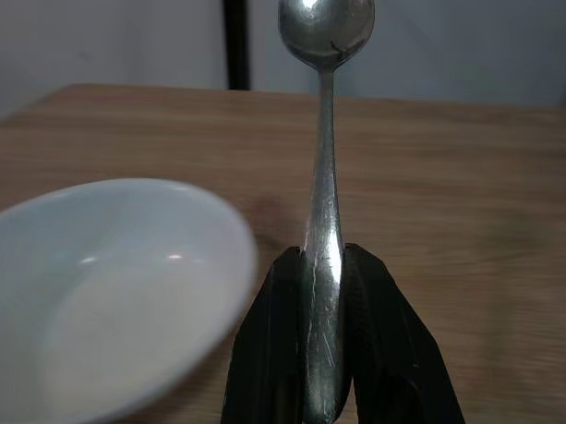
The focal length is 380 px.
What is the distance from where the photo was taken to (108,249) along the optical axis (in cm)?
20.7

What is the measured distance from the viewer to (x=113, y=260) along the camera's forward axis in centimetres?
20.6

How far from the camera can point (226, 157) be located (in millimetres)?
310

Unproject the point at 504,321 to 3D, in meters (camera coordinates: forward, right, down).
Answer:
(0.179, 0.106, 0.052)

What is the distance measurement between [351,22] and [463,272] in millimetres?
145

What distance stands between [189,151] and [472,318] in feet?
0.80

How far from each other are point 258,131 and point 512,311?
0.25 metres

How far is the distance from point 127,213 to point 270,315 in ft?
0.52

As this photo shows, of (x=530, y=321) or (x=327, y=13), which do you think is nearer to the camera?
(x=327, y=13)

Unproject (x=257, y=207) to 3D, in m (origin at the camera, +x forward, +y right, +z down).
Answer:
(0.247, -0.017, -0.003)

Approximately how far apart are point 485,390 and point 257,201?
0.534ft

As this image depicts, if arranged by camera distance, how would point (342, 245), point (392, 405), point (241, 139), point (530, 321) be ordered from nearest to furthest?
point (392, 405), point (342, 245), point (530, 321), point (241, 139)

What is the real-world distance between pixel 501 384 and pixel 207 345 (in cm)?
12.0

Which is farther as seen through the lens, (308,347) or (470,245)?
(470,245)

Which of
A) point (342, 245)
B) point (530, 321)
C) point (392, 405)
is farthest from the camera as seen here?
point (530, 321)

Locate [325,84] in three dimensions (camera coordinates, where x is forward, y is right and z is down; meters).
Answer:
(0.124, 0.014, -0.042)

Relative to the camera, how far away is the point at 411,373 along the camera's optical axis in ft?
0.21

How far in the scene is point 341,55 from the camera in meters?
0.13

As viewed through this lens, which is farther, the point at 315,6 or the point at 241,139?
the point at 241,139

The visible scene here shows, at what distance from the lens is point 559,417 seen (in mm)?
147

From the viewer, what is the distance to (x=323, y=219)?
0.311 ft

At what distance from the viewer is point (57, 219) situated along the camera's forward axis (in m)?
0.20

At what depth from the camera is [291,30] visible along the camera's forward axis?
13.0 centimetres
